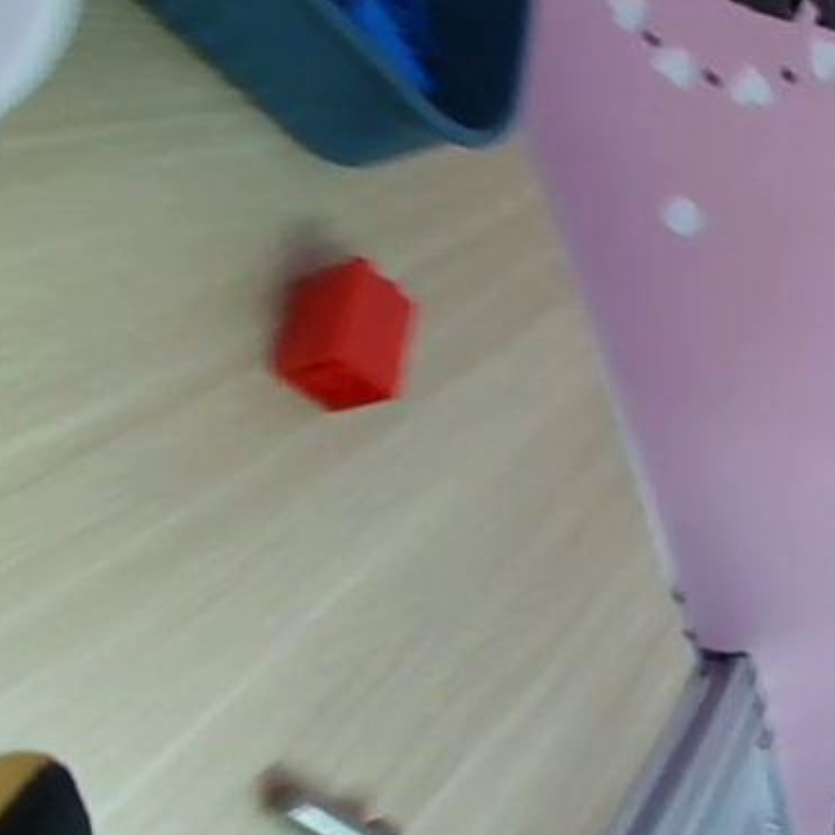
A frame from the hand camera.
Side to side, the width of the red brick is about 4.2 cm.
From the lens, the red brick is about 30.0 cm away.
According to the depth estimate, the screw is 27.0 cm from the camera.
